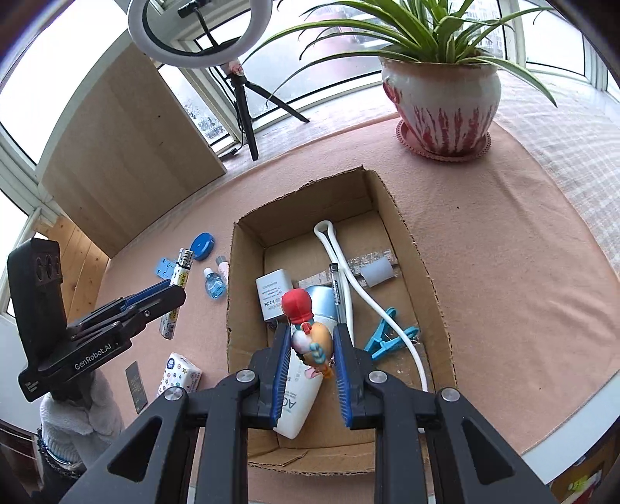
Between the blue clip at [379, 343] and the white bottle at [300, 394], the distance is 7.9 centimetres.
The real width of the red cap at [295, 301] is roughly 1.5 centimetres.
The range from the camera to the blue clip at [379, 343] is 19.0 centimetres.
The scene depth at the box at [274, 237] is 29.7 centimetres.
